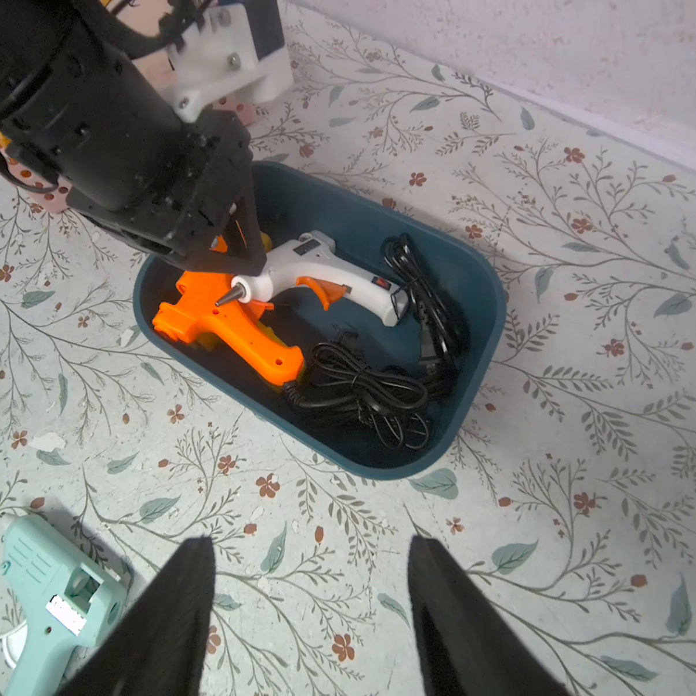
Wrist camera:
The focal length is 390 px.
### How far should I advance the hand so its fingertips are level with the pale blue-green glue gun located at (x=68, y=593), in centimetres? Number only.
9.7

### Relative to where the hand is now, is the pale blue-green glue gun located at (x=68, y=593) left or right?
left

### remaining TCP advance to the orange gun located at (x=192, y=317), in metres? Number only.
0.206

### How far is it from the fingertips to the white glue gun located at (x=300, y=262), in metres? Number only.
0.246

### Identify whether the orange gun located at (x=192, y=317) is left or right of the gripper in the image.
left

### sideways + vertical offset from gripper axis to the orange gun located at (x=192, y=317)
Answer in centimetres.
left 9.0; down 2.8

